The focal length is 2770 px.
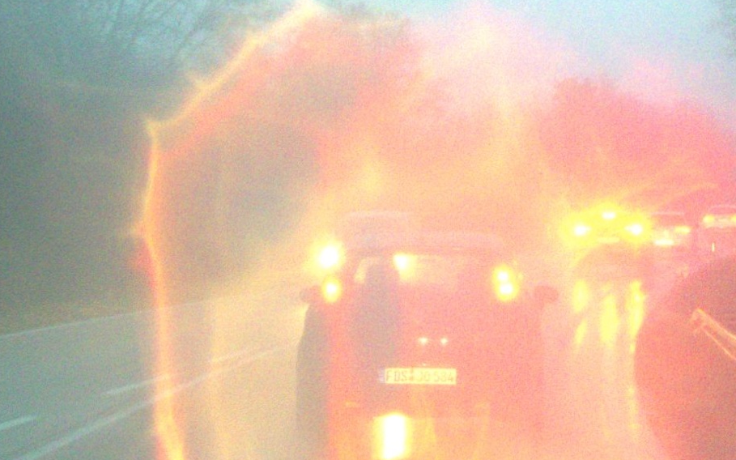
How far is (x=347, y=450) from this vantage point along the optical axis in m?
17.3

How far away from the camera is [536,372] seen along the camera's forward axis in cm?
1730

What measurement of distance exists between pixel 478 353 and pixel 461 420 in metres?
0.43

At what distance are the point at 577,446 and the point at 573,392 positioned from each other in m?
0.34

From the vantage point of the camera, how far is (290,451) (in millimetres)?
17259

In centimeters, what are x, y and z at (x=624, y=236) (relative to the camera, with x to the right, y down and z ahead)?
(602, 16, 6495)

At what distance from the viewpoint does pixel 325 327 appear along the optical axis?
17.4 metres

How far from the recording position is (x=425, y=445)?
1725 centimetres

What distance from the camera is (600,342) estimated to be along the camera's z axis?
57.3 feet

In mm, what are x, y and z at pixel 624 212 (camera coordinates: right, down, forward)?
(6022, -412, 65015)

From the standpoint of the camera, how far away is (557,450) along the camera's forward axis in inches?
674

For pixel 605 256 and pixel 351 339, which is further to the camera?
pixel 605 256

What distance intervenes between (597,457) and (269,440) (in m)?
2.04

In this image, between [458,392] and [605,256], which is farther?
[605,256]

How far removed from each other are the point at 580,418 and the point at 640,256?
47960mm

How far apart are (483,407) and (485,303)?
2.13 ft

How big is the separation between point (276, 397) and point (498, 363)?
4.59ft

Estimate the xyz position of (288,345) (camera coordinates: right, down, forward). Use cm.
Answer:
(-49, 71, 1717)

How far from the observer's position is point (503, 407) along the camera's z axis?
1732 cm

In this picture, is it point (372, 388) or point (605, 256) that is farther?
point (605, 256)

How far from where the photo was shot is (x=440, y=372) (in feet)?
56.7
